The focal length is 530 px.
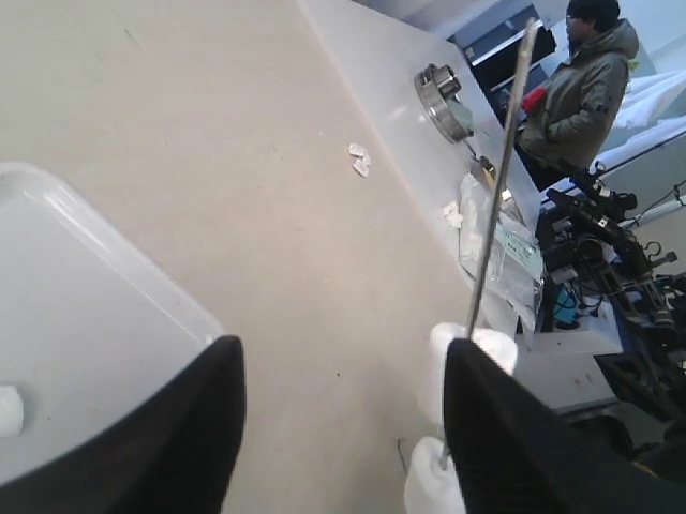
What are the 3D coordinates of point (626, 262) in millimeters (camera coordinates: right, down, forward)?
(750, 80, 1405)

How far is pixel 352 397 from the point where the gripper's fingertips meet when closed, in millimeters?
397

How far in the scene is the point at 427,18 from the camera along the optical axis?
187.7cm

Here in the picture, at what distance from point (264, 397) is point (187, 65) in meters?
0.344

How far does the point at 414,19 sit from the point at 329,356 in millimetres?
1595

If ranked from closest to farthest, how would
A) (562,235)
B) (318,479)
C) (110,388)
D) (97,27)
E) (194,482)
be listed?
(194,482) → (110,388) → (318,479) → (97,27) → (562,235)

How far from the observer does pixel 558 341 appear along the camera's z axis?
1.648m

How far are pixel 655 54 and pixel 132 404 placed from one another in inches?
252.83

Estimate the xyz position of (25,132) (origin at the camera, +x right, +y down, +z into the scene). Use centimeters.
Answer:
(-20.9, -6.6, 35.1)

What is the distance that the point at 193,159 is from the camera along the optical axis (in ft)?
1.572

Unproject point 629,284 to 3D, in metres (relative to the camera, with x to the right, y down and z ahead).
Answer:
(0.763, 0.138, 1.414)

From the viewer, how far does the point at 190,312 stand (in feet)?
1.243

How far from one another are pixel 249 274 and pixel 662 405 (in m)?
1.556

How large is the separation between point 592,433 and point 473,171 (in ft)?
3.072

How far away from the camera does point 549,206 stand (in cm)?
196.5

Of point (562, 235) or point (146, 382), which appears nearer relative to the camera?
point (146, 382)

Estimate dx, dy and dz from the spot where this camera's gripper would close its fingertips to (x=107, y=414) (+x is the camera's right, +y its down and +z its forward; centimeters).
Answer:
(-13.4, 7.2, 18.2)

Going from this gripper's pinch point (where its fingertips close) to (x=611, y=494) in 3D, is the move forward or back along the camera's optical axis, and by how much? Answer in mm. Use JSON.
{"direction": "back", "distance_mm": 58}

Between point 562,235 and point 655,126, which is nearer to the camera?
point 562,235

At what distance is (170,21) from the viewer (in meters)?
0.560

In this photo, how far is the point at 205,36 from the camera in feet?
1.980

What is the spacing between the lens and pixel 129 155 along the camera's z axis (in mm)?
417

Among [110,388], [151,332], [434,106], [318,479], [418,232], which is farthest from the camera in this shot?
[434,106]

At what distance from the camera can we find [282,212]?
21.79 inches

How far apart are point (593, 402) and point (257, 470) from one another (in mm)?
1532

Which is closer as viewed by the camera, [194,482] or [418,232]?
[194,482]

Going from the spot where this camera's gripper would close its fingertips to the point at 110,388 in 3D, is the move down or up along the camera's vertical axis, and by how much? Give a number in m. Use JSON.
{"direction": "down", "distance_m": 0.059}
